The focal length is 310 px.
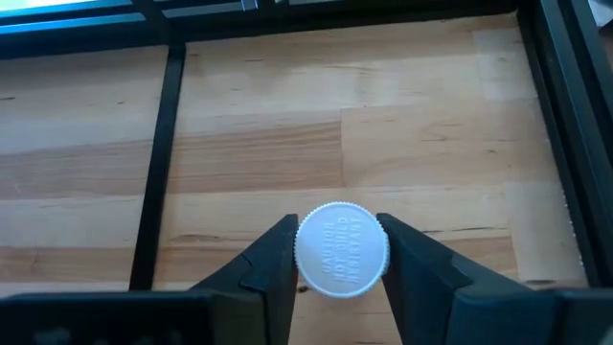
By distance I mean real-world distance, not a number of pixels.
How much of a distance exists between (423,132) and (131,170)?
6.33 inches

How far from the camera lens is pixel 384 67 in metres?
0.18

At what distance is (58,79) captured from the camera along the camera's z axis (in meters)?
0.20

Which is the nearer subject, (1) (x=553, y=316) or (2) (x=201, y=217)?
(1) (x=553, y=316)

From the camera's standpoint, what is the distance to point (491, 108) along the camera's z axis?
0.16m

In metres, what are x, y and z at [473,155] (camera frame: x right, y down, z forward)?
(0.081, -0.009, 0.157)

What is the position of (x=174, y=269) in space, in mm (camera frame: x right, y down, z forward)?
(-69, 48, 153)

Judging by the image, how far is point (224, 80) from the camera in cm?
18.4

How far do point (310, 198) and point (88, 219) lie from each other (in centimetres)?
12.0

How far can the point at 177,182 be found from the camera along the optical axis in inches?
6.59

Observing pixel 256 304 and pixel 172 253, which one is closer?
pixel 256 304

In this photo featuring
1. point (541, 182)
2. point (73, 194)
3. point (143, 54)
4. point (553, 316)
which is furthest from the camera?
point (143, 54)

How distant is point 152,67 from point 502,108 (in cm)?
20.5

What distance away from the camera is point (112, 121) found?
0.601ft

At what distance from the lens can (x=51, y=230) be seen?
16.6 centimetres

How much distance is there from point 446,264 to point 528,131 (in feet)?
0.42

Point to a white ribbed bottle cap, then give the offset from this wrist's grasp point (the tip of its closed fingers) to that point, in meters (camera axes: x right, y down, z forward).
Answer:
(342, 250), offset (-0.003, 0.002, -0.026)

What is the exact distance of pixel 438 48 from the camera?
0.582ft
